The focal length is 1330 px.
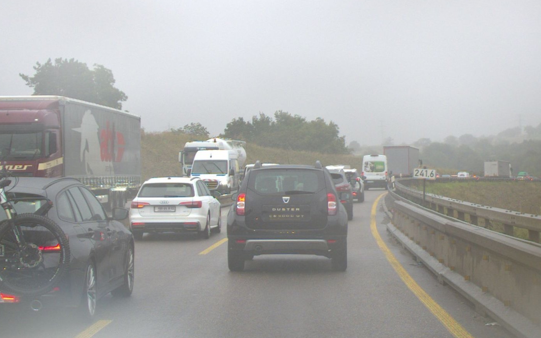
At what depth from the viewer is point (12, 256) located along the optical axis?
1112 cm

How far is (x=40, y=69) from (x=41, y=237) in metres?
1.41

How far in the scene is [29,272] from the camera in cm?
1107

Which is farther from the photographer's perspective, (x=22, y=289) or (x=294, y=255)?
(x=294, y=255)

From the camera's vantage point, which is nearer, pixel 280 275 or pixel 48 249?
pixel 48 249

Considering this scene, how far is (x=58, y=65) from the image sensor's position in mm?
11217

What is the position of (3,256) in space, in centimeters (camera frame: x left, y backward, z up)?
(231, -1145, -75)

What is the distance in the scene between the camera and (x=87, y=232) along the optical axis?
37.0 feet

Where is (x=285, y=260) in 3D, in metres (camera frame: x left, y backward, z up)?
(-0.22, -19.07, -1.30)

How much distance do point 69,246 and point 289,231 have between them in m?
7.95

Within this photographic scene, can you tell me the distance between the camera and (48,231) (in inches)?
438

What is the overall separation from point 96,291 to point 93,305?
0.83 feet

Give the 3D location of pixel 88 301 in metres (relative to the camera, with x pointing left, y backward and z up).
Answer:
(1.55, -11.26, -1.12)

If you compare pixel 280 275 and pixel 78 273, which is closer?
pixel 78 273

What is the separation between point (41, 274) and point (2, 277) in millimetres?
384

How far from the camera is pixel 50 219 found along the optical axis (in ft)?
36.9

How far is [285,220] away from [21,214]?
815 centimetres

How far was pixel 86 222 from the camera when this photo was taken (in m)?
11.1

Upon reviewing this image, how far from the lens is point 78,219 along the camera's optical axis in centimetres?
1133

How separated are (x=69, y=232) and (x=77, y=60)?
1447 mm

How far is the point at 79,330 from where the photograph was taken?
36.8 feet
